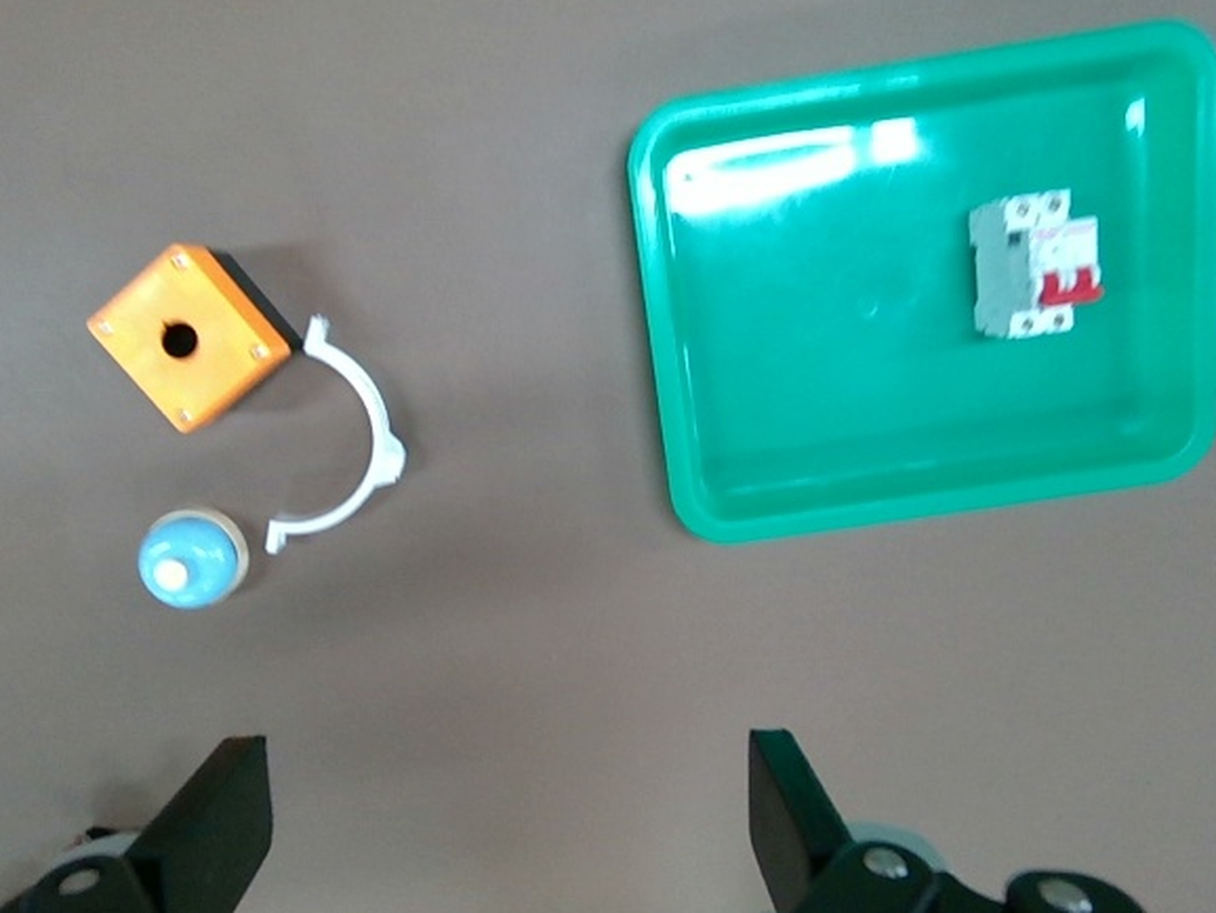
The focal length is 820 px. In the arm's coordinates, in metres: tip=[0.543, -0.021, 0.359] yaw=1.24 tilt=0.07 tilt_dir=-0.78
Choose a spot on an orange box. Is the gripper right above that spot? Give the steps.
Orange box: at (194, 333)
Where the gripper would land: (558, 442)
Gap right in the image ≈ -0.201 m
Gap up in the image ≈ 0.075 m
Image right, in the arm's axes = (cos(yaw), sin(yaw)) = (cos(1.24), sin(1.24)) = (0.325, 0.946)
Image up, in the arm's axes = (-sin(yaw), cos(yaw)) = (-0.946, 0.325)
Move = gap right × image right + gap up × image up = -0.201 × (0.325, 0.946) + 0.075 × (-0.946, 0.325) = (-0.136, -0.166) m
New position = tip + move = (0.543, -0.021) + (-0.136, -0.166) = (0.407, -0.187) m
Length of the move = √((-0.136)² + (-0.166)²) = 0.215 m
Lined up (within 0.02 m)? 0.215 ≥ 0.02, so no
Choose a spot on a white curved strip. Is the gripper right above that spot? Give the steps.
White curved strip: at (386, 449)
Where the gripper would land: (558, 442)
Gap right in the image ≈ -0.106 m
Gap up in the image ≈ 0.000 m
Image right, in the arm's axes = (cos(yaw), sin(yaw)) = (cos(1.24), sin(1.24)) = (0.325, 0.946)
Image up, in the arm's axes = (-sin(yaw), cos(yaw)) = (-0.946, 0.325)
Move = gap right × image right + gap up × image up = -0.106 × (0.325, 0.946) + 0.000 × (-0.946, 0.325) = (-0.034, -0.100) m
New position = tip + move = (0.543, -0.021) + (-0.034, -0.100) = (0.509, -0.121) m
Length of the move = √((-0.034)² + (-0.100)²) = 0.106 m
Lined up (within 0.02 m)? 0.106 ≥ 0.02, so no
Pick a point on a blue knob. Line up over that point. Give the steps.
Blue knob: at (194, 554)
Where the gripper would land: (558, 442)
Gap right in the image ≈ -0.222 m
Gap up in the image ≈ -0.061 m
Image right, in the arm's axes = (cos(yaw), sin(yaw)) = (cos(1.24), sin(1.24)) = (0.325, 0.946)
Image up, in the arm's axes = (-sin(yaw), cos(yaw)) = (-0.946, 0.325)
Move = gap right × image right + gap up × image up = -0.222 × (0.325, 0.946) + (-0.061) × (-0.946, 0.325) = (-0.014, -0.230) m
New position = tip + move = (0.543, -0.021) + (-0.014, -0.230) = (0.529, -0.251) m
Length of the move = √((-0.014)² + (-0.230)²) = 0.230 m
Lined up before moving (within 0.02 m)? 0.230 ≥ 0.02, so no
